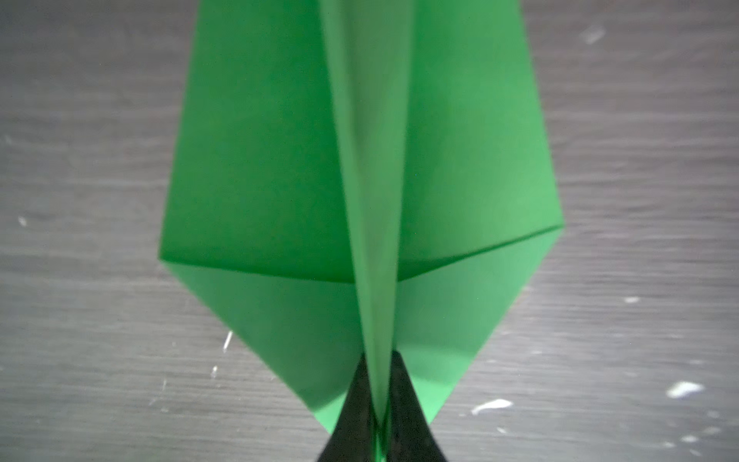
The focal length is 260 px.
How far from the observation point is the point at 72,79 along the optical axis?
7.7 cm

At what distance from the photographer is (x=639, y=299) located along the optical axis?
0.302 ft

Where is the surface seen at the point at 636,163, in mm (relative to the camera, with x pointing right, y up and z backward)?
(78, 16, -79)

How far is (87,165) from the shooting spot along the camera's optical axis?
3.34 inches

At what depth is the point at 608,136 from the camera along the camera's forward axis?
3.02 inches

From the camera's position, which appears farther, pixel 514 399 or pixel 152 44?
pixel 514 399

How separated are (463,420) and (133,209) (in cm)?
15.0

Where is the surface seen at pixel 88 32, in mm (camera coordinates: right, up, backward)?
(-83, 50, -73)

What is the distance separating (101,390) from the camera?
115 millimetres

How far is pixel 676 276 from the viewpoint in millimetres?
89

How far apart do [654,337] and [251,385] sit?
160 mm

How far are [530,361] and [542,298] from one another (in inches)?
1.05

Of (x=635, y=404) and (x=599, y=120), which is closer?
(x=599, y=120)

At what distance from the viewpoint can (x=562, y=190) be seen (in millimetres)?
82

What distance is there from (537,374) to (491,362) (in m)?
0.020

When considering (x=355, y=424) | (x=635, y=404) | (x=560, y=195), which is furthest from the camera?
(x=635, y=404)

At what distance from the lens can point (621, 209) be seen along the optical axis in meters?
0.083

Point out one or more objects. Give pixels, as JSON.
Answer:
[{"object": "bright green paper plane", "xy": [260, 180]}]
